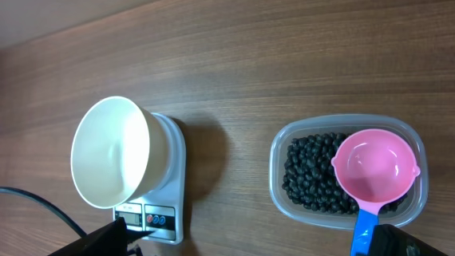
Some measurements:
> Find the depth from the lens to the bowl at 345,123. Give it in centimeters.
around 28.8cm
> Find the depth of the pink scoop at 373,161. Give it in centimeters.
around 27.7cm
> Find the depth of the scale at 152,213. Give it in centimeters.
around 43.5cm
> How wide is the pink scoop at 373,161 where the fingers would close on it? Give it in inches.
around 2.9in
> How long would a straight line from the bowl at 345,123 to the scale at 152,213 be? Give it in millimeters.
around 341mm
